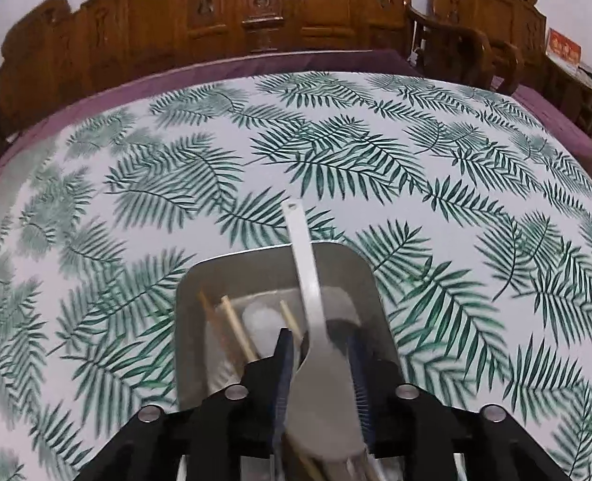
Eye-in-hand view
(1) Distance of the point at (456, 327) from camera < 13 cm?
Solution: no
(2) Which one's nearer, the point at (243, 93) or the point at (76, 191)?
Solution: the point at (76, 191)
(3) For this image, is the point at (439, 392) less than 8 cm away from the camera?
Solution: no
(4) Estimate the distance that separates the point at (243, 93) and the point at (198, 148). A rough figure will do.
Solution: around 18 cm
(5) How far is the point at (205, 201) from where the picture was taken? A rough figure will do.
Solution: around 29 cm
(6) From the camera, how far is the point at (387, 401)? A rough figure will do.
Solution: around 8 cm
